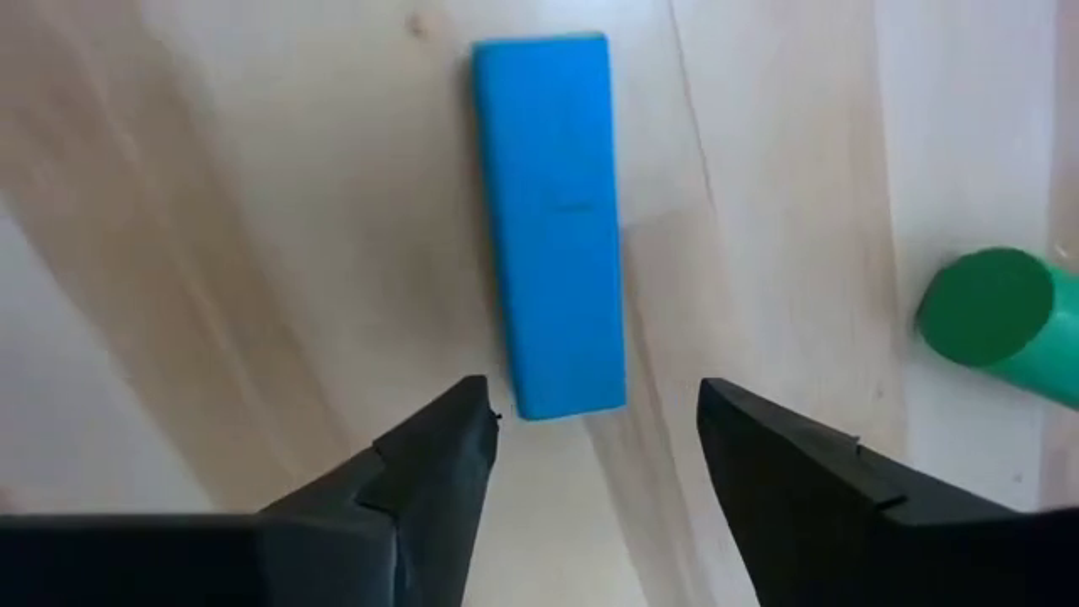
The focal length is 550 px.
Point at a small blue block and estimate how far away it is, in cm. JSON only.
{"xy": [542, 78], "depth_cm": 10.1}
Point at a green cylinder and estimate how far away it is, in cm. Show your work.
Pixel: (998, 311)
Edge pixels: (992, 373), (1037, 258)
Size in the image = sqrt((1037 - 992)^2 + (373 - 258)^2) = 123 px
Physical size ≈ 2.7 cm
Distance = focal length * physical size / size in the image = 550 * 2.7 / 123 = 12.1 cm
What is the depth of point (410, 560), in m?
0.067
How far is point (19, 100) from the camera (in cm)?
9.8
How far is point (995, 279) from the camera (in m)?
0.125
